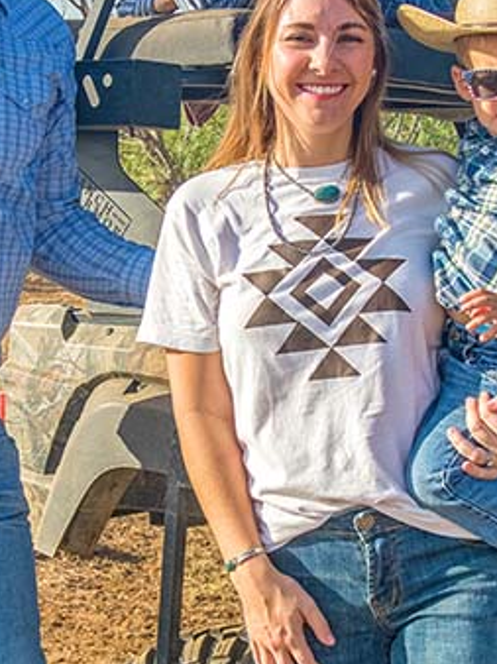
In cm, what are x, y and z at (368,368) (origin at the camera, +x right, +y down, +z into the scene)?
(18, 5, 281)

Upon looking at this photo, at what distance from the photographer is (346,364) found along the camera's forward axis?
9.21ft

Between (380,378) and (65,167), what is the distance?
96 cm

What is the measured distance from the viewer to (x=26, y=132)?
338 cm

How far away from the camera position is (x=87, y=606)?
6.75 metres

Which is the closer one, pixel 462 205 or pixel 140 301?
pixel 462 205

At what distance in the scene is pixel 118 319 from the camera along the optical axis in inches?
150

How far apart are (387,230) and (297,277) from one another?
0.15m

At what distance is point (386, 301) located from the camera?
282 centimetres

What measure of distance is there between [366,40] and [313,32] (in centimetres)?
9

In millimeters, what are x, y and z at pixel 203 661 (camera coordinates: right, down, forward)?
(-86, 627, 3621)

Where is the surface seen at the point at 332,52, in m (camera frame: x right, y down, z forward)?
(0.13, -0.42, 2.88)

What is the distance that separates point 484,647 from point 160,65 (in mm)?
1238

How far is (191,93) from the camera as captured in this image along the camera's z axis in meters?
3.57

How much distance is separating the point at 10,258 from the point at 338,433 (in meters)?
0.82

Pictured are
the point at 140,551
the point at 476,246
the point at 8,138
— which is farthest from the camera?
the point at 140,551

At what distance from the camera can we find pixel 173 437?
11.7 feet

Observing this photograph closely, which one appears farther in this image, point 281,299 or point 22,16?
point 22,16

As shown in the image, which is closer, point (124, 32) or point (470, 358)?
point (470, 358)

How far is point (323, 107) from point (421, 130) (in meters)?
8.14

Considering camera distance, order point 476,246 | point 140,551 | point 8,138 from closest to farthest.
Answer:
point 476,246 < point 8,138 < point 140,551

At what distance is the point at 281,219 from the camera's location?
2.90 m

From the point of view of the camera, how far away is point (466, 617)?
2782mm
